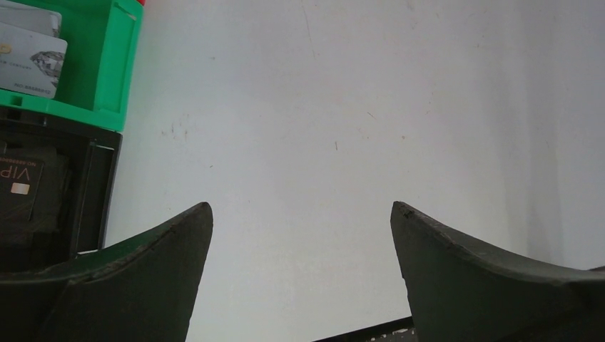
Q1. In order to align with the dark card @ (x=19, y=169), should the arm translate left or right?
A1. Left.

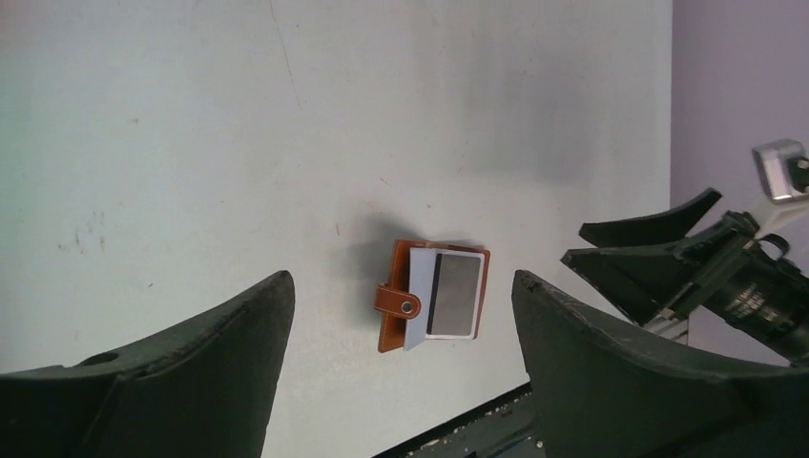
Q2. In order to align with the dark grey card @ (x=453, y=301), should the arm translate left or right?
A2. Right.

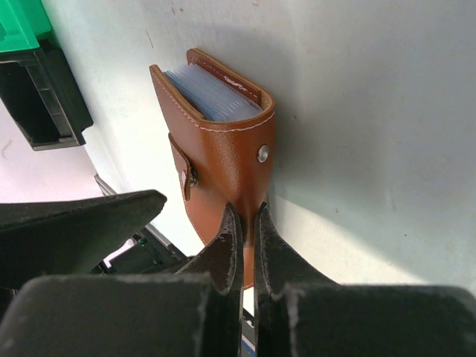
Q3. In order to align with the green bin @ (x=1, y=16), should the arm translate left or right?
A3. Left.

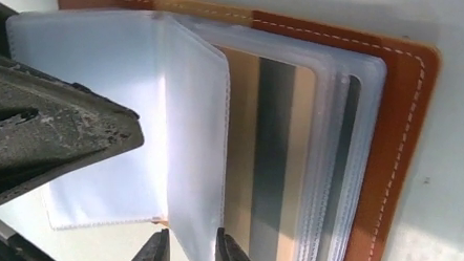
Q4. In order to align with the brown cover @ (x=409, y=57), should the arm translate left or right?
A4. Right.

